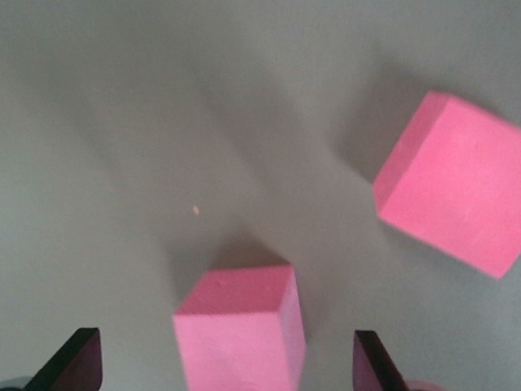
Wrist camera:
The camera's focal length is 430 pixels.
The forward distance from the fingertips along the gripper's axis to the red cube is 6.0 cm.
